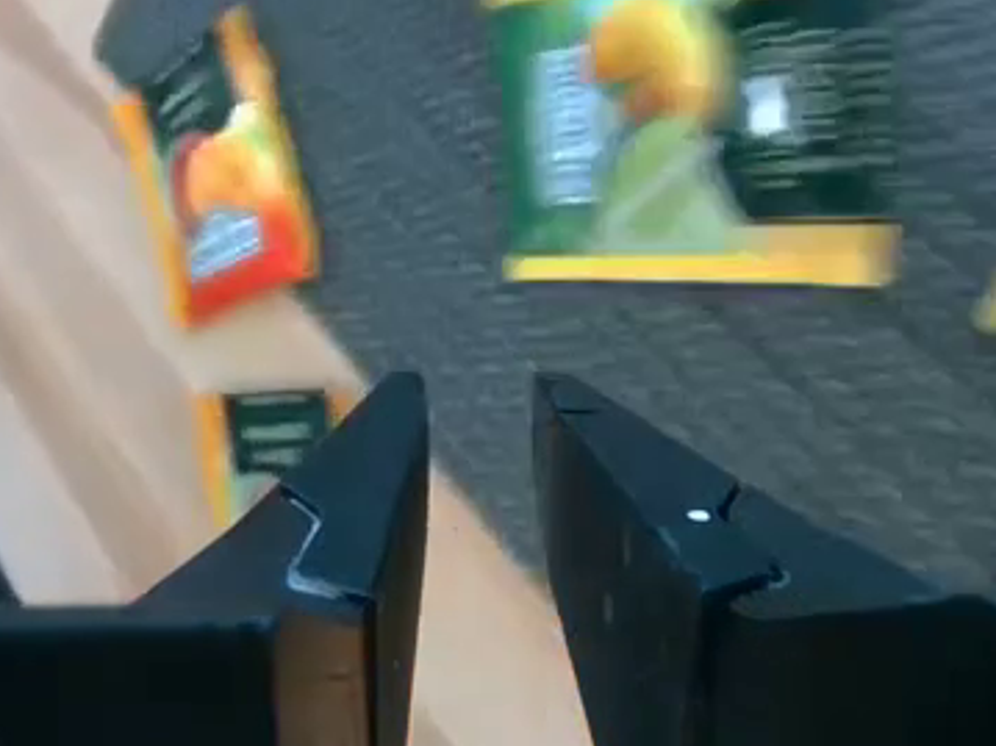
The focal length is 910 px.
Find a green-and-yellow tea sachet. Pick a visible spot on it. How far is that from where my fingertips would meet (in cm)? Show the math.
Where the fingertips would meet: pixel (492, 421), depth ~ 10.9 cm
Green-and-yellow tea sachet: pixel (694, 51), depth ~ 17.4 cm
Ahead = object depth - fingertip depth = 17.4 - 10.9 = 6.5 cm
Right of the fingertips ~ 4.5 cm
Down from the fingertips ~ -6.0 cm
Total distance = sqrt(ahead**2 + right**2 + down**2) = sqrt(6.5**2 + 4.5**2 + (-6.0)**2) = 9.9 cm
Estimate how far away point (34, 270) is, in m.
0.328
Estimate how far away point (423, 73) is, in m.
0.216
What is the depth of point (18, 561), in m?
0.347
